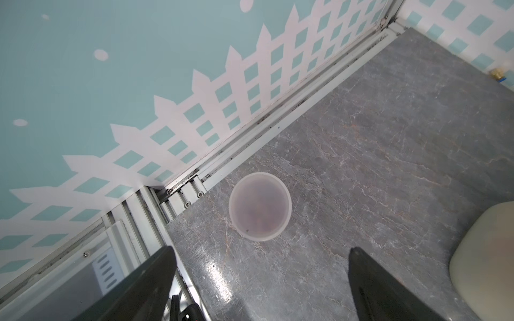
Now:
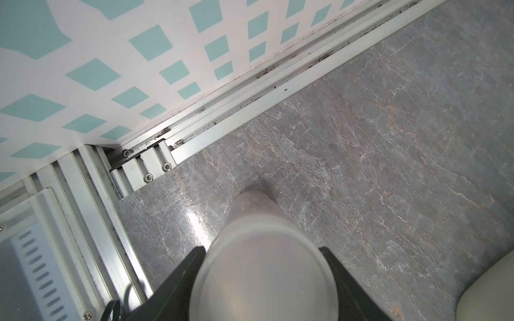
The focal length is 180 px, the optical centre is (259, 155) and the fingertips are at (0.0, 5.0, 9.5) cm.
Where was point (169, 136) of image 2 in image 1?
[199, 173]
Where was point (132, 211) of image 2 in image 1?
[179, 228]
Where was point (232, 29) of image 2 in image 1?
[238, 97]
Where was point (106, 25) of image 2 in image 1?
[174, 107]
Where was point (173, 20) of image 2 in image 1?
[206, 98]
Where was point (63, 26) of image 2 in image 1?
[156, 111]
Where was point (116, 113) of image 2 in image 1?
[167, 159]
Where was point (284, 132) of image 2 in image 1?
[281, 155]
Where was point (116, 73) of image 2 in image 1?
[173, 133]
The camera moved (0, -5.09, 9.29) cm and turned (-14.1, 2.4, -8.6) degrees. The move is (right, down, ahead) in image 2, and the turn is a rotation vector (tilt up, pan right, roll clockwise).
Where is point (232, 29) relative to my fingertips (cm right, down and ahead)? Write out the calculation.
In image 1: (238, 97)
Lens distortion: small, but non-square pixels can throw off triangulation
Estimated depth ≈ 21.1 cm
Right of the camera ≈ -3.2 cm
Down from the camera ≈ -14.0 cm
Offset = (right, down, depth) - fingertips = (-3.2, -14.0, 21.1) - (0.0, 5.0, 9.5) = (-3.2, -19.0, 11.6) cm
Between the fingers? no
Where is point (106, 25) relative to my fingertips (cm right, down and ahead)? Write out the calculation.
In image 1: (174, 107)
Lens distortion: small
Corrected for the turn = (174, 107) rotated by (14.1, -2.4, 8.6) degrees = (167, 38)
Disparity in x = 167 - 106 = 61 px
Pixels from centre = 167 - 259 = -92 px
Depth = (focal length * move right - pixels from centre * move ahead) / disparity = (180 * 0 - (-92) * 9.29) / 61 = (0 - (-854.68)) / 61 = 854.68 / 61 = 14.0 cm
Right of the camera ≈ -12.0 cm
Down from the camera ≈ -9.5 cm
Offset = (right, down, depth) - fingertips = (-12.0, -9.5, 14.0) - (0.0, 5.0, 9.5) = (-12.0, -14.5, 4.5) cm
Between the fingers? no
